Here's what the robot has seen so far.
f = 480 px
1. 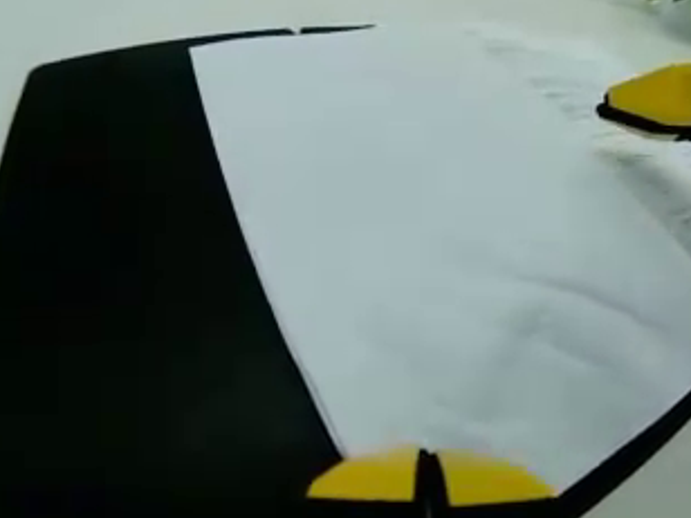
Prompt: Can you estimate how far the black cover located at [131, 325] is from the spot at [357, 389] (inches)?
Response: 2.9 in.

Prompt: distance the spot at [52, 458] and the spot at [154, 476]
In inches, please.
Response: 1.3 in.

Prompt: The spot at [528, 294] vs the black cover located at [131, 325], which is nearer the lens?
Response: The black cover located at [131, 325].

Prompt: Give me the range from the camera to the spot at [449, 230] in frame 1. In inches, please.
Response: 7.2 in.

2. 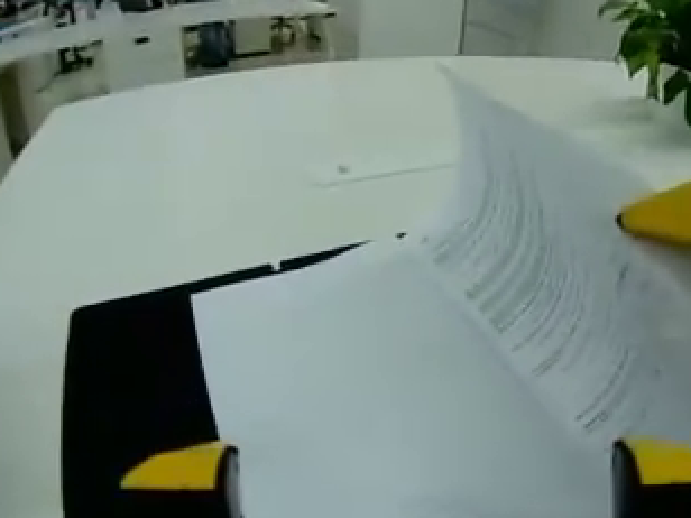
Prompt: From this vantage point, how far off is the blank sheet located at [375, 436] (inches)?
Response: 10.2 in.

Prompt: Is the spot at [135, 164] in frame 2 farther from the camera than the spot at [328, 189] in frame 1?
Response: Yes.

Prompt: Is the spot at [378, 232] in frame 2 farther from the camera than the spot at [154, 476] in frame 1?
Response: Yes.

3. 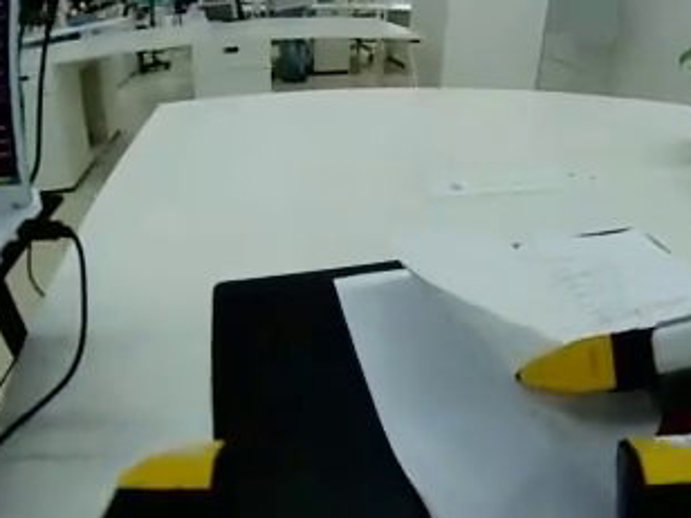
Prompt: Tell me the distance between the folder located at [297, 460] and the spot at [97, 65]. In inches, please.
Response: 126.0 in.

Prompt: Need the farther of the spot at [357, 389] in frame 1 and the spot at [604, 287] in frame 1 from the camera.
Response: The spot at [604, 287] in frame 1.

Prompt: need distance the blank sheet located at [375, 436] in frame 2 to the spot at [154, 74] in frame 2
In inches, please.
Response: 88.2 in.

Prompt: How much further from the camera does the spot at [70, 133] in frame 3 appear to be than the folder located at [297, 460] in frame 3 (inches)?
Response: 79.5 in.

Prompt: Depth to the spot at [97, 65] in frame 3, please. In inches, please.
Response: 104.4 in.

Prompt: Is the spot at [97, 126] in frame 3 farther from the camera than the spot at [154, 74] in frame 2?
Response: Yes.

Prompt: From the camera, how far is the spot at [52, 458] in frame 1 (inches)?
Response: 4.3 in.

